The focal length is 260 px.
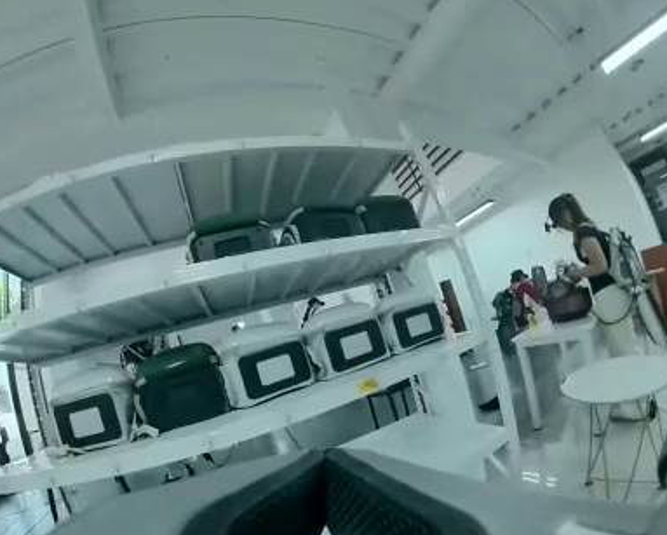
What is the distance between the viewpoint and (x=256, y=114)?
1.639m

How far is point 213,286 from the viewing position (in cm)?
80.7

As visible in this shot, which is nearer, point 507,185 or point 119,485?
point 119,485

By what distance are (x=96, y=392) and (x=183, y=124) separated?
1.545m

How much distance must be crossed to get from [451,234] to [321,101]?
1.469 m

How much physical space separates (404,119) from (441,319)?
1.879 m

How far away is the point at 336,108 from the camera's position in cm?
182.2

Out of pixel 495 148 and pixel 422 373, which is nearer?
pixel 422 373

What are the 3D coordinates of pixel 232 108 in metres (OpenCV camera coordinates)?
(-0.631, -1.048, 1.564)

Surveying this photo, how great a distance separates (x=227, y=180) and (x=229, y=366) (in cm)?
68.7

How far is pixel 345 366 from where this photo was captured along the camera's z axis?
33.23 inches

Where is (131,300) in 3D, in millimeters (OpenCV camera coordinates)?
(-521, 65, 571)

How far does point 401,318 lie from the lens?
99.6 centimetres

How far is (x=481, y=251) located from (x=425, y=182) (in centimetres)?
427.2

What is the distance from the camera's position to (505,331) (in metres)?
3.974

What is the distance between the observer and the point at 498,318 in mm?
4203

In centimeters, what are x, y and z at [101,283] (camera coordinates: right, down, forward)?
(-112.3, 2.6, 102.6)

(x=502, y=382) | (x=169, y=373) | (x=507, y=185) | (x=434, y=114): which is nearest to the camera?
(x=169, y=373)

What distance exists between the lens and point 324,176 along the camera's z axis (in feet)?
3.894

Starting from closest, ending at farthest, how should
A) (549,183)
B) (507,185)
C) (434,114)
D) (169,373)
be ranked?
1. (169,373)
2. (434,114)
3. (549,183)
4. (507,185)

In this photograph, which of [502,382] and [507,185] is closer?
[502,382]

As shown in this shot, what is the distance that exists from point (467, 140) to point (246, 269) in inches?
113.25

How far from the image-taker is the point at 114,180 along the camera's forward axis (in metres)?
0.709
